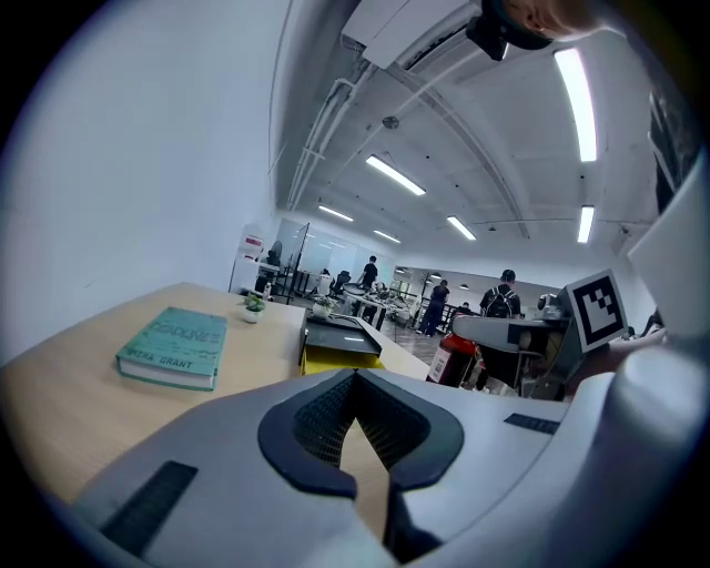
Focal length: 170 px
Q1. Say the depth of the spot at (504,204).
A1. The camera is 2935 mm from the spot at (504,204).

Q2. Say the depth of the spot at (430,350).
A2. The camera is 3231 mm from the spot at (430,350).

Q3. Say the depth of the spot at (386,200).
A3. The camera is 4870 mm from the spot at (386,200).

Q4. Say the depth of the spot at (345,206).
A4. The camera is 5518 mm from the spot at (345,206).

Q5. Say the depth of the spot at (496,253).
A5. The camera is 4042 mm from the spot at (496,253).

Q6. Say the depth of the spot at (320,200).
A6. The camera is 5058 mm from the spot at (320,200).

